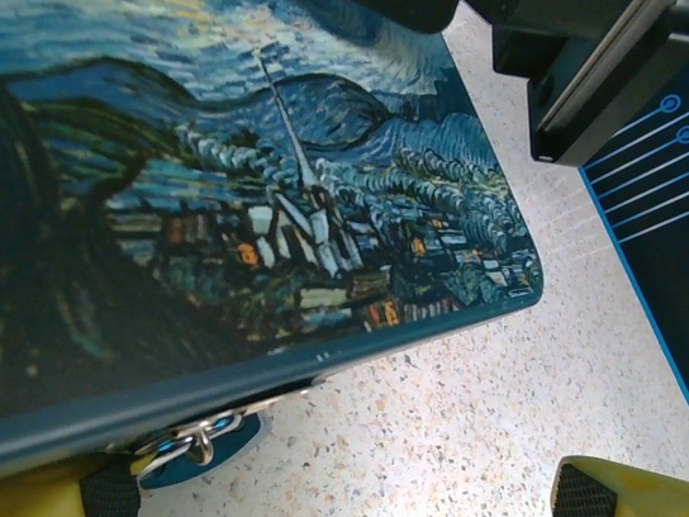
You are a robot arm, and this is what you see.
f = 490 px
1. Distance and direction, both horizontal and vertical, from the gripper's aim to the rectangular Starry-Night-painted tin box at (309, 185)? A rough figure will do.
4 mm to the left, 57 mm up
